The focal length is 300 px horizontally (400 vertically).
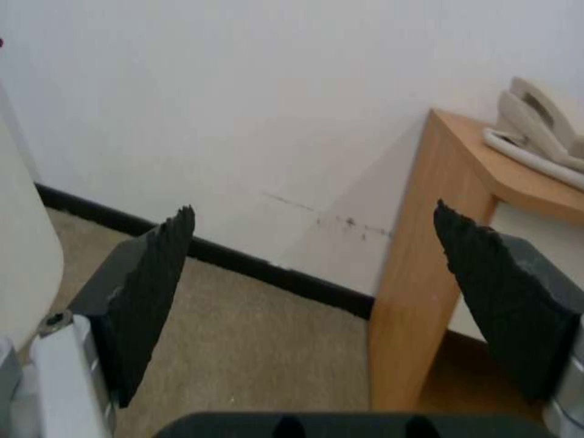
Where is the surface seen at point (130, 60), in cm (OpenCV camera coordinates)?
(-37.7, -27.8, 68.3)

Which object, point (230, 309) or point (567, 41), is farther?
point (230, 309)

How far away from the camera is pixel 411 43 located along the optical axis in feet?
1.853

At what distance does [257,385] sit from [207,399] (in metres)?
0.100

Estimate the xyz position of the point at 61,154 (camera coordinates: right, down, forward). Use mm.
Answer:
(-645, -138, 817)

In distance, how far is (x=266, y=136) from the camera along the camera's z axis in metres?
0.689

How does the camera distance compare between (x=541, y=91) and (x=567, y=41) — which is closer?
(x=541, y=91)

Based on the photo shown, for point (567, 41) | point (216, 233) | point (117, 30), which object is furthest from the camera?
point (216, 233)

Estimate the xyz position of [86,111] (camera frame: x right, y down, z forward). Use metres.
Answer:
(-0.530, -0.209, 0.754)

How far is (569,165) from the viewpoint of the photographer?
0.357 m

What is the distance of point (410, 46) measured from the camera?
0.567m

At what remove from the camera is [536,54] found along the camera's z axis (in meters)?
0.534

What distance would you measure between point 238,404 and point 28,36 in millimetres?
811

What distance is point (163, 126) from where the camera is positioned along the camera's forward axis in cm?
72.9

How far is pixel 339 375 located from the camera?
0.677m

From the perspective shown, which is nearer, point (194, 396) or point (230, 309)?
point (194, 396)

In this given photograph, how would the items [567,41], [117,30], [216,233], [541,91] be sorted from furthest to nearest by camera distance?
[216,233], [117,30], [567,41], [541,91]

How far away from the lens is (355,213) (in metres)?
0.717

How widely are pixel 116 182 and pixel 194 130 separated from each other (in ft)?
0.929

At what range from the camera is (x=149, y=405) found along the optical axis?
0.545 meters

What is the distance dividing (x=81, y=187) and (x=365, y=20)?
828mm

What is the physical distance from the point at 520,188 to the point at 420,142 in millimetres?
330

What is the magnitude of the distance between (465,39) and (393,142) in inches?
7.34
